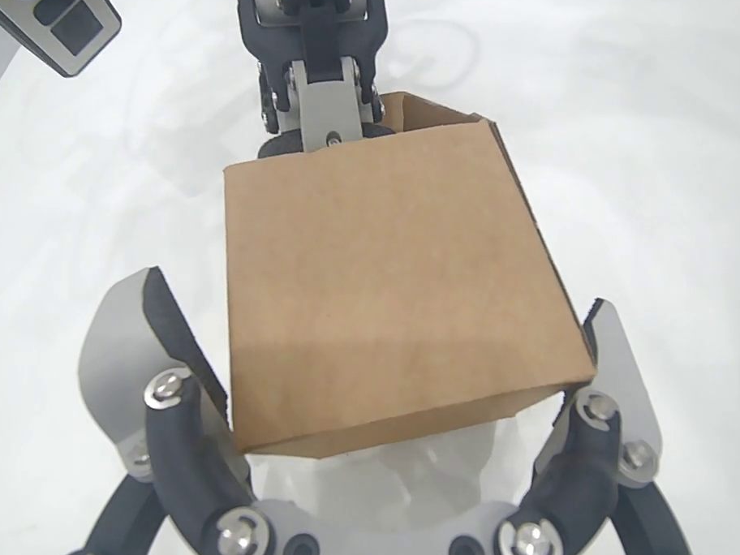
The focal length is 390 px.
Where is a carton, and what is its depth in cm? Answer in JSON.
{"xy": [385, 299], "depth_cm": 9.5}
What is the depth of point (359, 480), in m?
0.148
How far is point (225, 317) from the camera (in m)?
0.180
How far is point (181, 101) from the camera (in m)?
0.245
